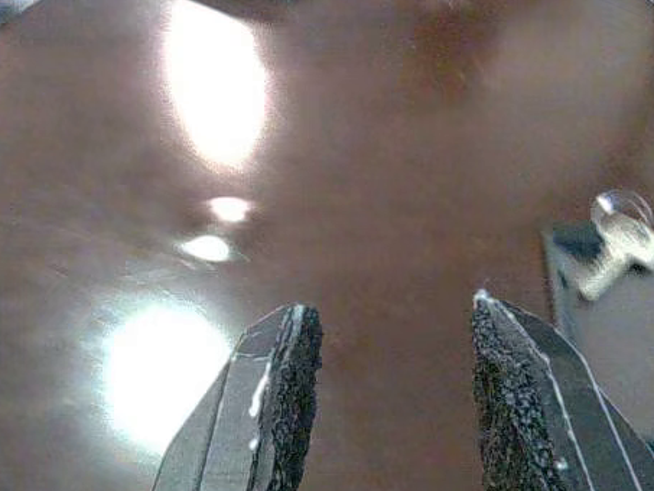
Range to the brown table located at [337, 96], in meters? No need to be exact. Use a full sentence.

The estimated depth of the brown table located at [337, 96] from the camera is 0.34 m.

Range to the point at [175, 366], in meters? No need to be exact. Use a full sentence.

The estimated depth of the point at [175, 366] from the camera is 0.21 m.

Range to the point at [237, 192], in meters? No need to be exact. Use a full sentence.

The estimated depth of the point at [237, 192] from the camera is 0.28 m.

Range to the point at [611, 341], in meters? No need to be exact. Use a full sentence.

The estimated depth of the point at [611, 341] from the camera is 0.23 m.

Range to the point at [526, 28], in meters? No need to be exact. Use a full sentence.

The estimated depth of the point at [526, 28] from the camera is 0.40 m.

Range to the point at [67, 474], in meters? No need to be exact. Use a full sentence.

The estimated depth of the point at [67, 474] from the camera is 0.19 m.

